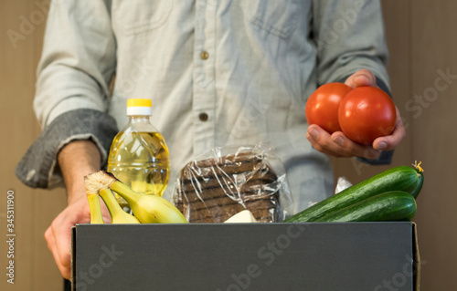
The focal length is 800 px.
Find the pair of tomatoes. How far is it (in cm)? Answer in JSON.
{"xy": [352, 111], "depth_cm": 114.5}
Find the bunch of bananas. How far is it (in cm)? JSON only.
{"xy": [132, 198], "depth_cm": 88.7}
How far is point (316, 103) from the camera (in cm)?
119.8
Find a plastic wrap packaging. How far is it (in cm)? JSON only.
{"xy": [233, 185], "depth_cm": 108.6}
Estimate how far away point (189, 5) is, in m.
1.338
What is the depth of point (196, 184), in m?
1.098
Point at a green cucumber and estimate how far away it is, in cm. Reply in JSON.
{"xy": [362, 192], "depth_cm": 92.4}
